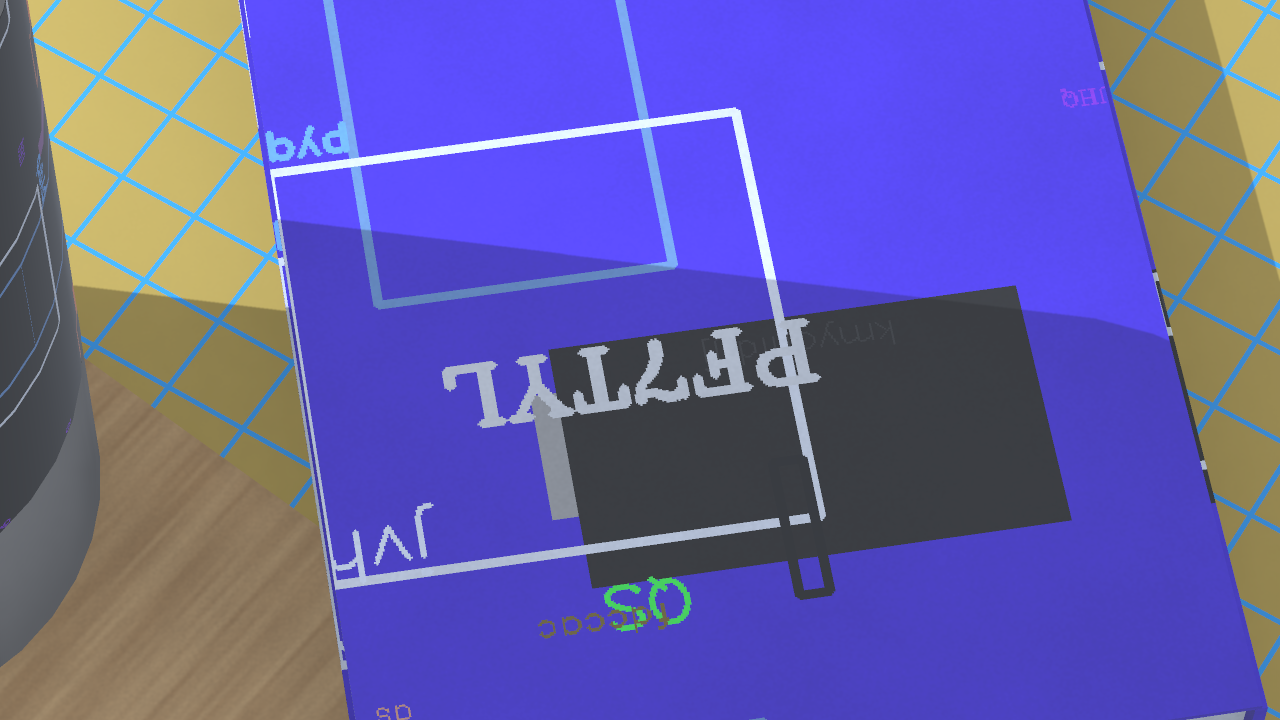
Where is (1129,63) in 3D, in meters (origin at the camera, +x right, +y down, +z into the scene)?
(0.085, -0.051, 0.873)

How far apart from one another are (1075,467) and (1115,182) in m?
0.054

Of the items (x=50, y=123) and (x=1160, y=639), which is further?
(x=50, y=123)

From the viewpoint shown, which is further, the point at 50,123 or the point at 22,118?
the point at 50,123

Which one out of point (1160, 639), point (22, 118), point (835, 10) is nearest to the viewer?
point (22, 118)

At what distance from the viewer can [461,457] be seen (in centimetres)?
79.8

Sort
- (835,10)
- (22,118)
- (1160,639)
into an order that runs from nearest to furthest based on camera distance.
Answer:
(22,118) < (1160,639) < (835,10)

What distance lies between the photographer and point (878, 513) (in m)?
0.795

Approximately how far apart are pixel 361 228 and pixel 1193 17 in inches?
6.22

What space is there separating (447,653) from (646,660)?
31 mm

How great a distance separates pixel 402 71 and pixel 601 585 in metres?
0.101

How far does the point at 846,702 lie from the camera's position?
0.778 m

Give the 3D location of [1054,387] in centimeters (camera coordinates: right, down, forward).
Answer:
(6.6, 0.4, 80.7)

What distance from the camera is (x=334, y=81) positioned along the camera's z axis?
0.833 m

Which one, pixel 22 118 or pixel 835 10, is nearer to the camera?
pixel 22 118

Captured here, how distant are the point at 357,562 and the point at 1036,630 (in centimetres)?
10.7

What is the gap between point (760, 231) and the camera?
82.0 cm

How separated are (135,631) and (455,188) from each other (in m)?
0.089

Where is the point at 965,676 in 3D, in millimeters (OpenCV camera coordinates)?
(50, 49, 781)

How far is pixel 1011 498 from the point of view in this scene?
796mm

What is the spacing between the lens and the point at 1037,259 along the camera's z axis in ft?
2.685

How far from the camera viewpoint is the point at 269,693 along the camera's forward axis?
81.0 centimetres

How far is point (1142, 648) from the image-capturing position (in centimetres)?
78.4
